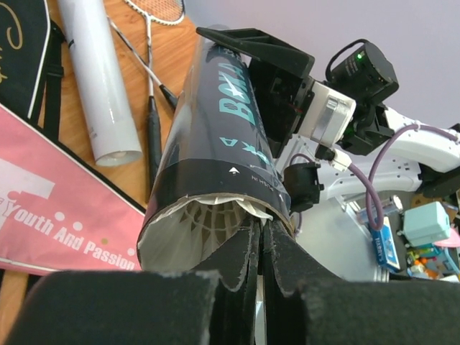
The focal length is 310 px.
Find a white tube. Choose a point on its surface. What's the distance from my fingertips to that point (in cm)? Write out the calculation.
Where the fingertips would meet: pixel (260, 212), depth ~ 14.9 cm
White tube: pixel (113, 132), depth ~ 43.4 cm
Forward = object depth - fingertip depth = 43.4 - 14.9 = 28.5 cm
Right of the fingertips ~ -21.0 cm
Down from the fingertips ~ -7.8 cm
Total distance = sqrt(forward**2 + right**2 + down**2) = sqrt(28.5**2 + (-21.0)**2 + (-7.8)**2) = 36.3 cm
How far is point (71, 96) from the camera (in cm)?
46.8
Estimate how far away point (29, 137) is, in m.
0.38
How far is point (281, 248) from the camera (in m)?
0.09
